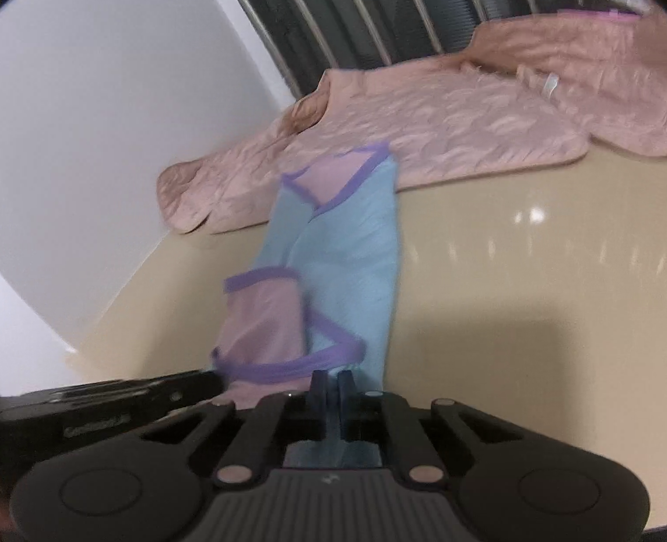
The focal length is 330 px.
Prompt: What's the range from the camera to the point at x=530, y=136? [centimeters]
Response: 28 cm

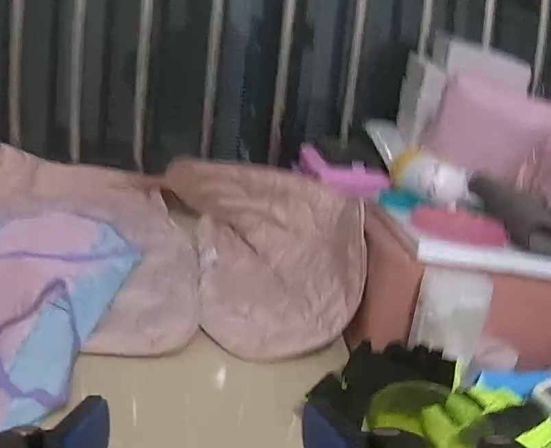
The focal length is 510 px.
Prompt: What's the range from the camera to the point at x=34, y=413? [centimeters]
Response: 36 cm

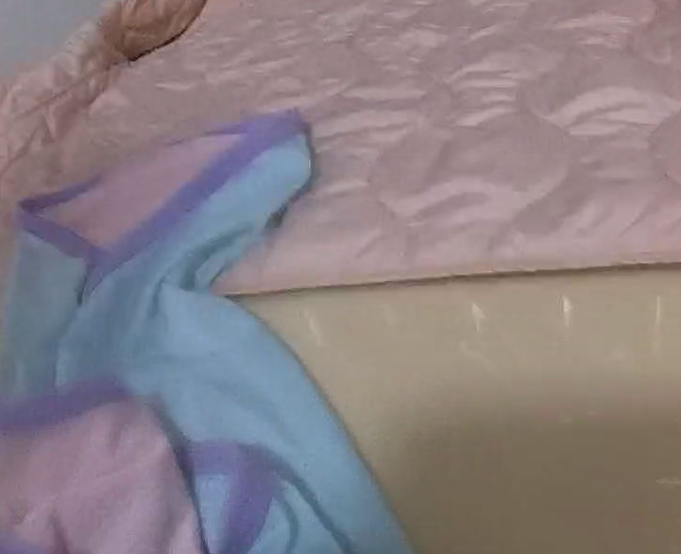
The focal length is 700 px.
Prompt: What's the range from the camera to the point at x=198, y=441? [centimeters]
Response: 18 cm

